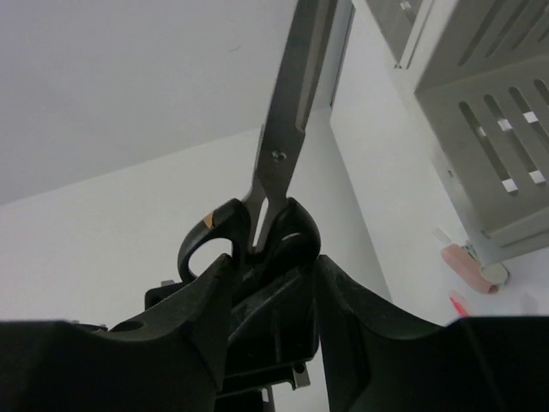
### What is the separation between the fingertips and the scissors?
13 mm

